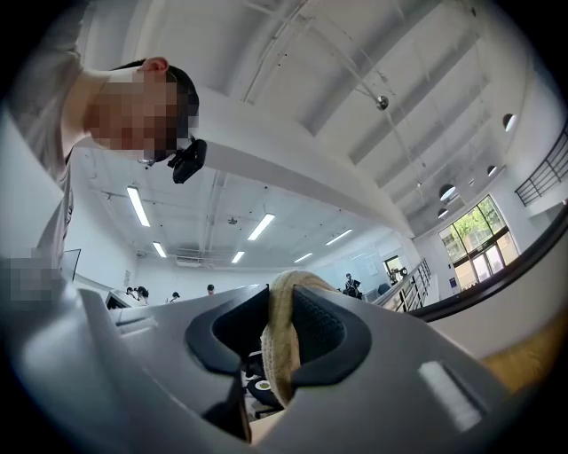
In this image, which is closer: the spot at pixel (229, 169) or the spot at pixel (406, 190)? Use a full sentence.
Measured from the camera, the closer of the spot at pixel (229, 169) and the spot at pixel (406, 190) is the spot at pixel (229, 169).
How far is the spot at pixel (358, 118) from me, looking through this camera in m? Use a full sentence.
As far as I can tell, the spot at pixel (358, 118) is 2.09 metres from the camera.
Distance of the spot at pixel (380, 144) relative to the spot at pixel (232, 187) in m? Use a full sentence.
The vector from the spot at pixel (232, 187) to the spot at pixel (380, 144) has a length of 3.61 metres.
I need the actual distance from the spot at pixel (205, 189) to the spot at pixel (229, 169), not the on-screen one. Use m. Use a full sentence.
The distance from the spot at pixel (205, 189) to the spot at pixel (229, 169) is 2.12 metres.
The spot at pixel (358, 118) from the spot at pixel (297, 150), distance in m? Use a full sentence.
The actual distance between the spot at pixel (358, 118) and the spot at pixel (297, 150) is close to 2.02 metres.
Check whether the distance from the camera to the spot at pixel (380, 144) exceeds 2 metres. (yes/no)
yes
Say the depth of the spot at pixel (232, 187). Use m. Use a full sentence.
Seen from the camera, the spot at pixel (232, 187) lies at a depth of 2.89 metres.
Camera-to-spot at pixel (205, 189) range in m? Use a full sentence.
Looking through the camera, the spot at pixel (205, 189) is about 2.61 metres away.
